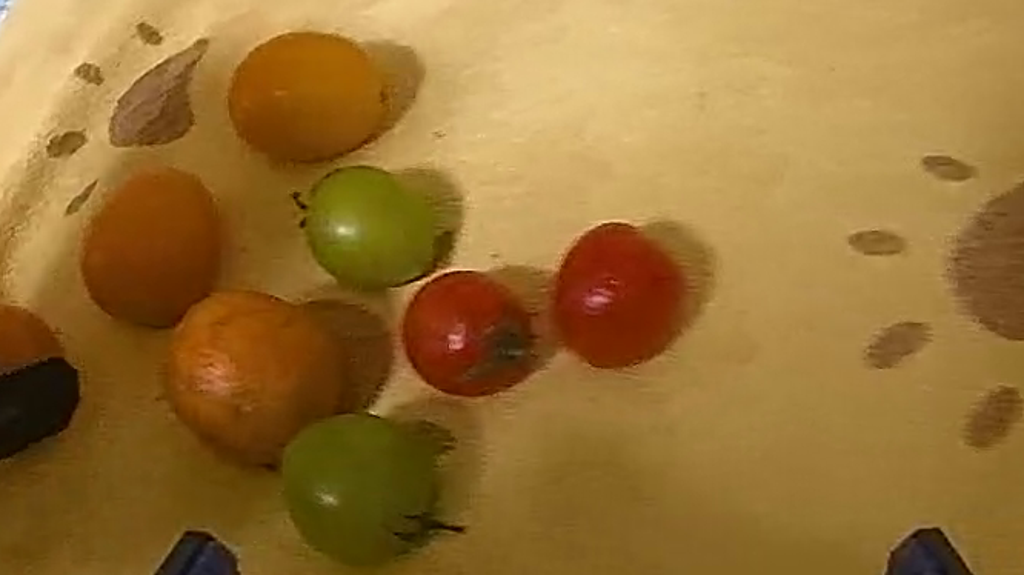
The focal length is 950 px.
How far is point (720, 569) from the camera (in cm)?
16.4
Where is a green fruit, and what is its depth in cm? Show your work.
Pixel: (372, 226)
Edge pixels: (305, 228), (442, 228)
Apparent size = 442 − 305 = 137 px
True size ≈ 3.2 cm
Distance from the camera = focal length × true size ÷ apparent size = 950 × 3.2 ÷ 137 = 22.2 cm
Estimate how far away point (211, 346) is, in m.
0.19
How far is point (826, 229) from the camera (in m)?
0.20
